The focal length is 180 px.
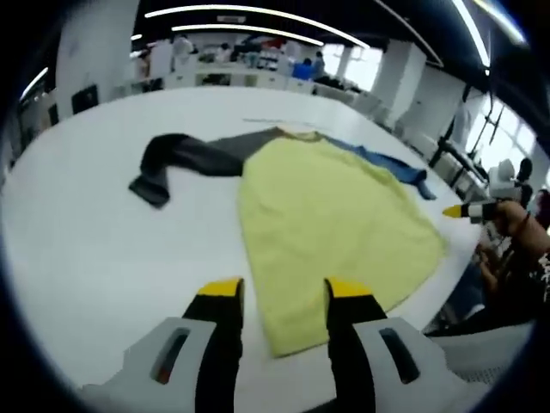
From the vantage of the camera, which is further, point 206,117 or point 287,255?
point 206,117

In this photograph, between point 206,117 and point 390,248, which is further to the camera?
point 206,117

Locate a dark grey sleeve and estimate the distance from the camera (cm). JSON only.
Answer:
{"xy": [185, 155], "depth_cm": 25.7}

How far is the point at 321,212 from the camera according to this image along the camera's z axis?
249 mm

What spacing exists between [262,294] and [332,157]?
31.5cm

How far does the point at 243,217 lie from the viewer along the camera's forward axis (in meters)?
0.22

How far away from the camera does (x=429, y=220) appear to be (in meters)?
0.29

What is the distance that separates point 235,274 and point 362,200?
0.23 meters

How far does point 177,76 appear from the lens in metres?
1.45

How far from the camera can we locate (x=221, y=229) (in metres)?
0.20

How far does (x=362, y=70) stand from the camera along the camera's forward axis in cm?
390.9

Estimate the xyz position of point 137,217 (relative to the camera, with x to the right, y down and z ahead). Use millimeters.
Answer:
(-185, 19, 181)

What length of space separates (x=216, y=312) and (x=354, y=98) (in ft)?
9.00

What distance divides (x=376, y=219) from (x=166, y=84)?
2.34 metres

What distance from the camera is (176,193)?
22.5 cm

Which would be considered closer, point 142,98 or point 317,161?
point 317,161

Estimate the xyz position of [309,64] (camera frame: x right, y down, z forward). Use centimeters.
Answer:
(65.5, -326.6, 338.0)

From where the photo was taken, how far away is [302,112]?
63.8 centimetres
